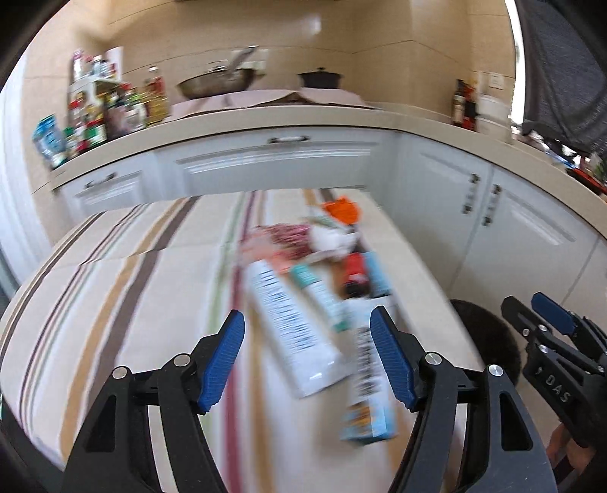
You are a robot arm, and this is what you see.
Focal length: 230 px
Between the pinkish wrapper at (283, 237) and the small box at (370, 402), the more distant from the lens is the pinkish wrapper.
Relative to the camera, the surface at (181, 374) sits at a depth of 6.3 cm.
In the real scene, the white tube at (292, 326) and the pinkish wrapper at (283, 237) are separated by 12.9 cm, point to point.
